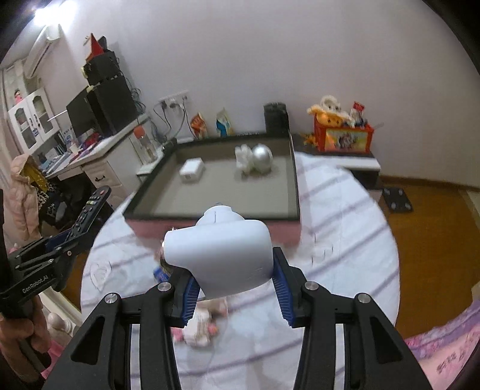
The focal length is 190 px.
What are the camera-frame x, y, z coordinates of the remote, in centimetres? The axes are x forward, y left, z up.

(16.7, 17.7, -0.9)

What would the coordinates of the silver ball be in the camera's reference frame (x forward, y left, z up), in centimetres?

(33.2, -4.9, 8.8)

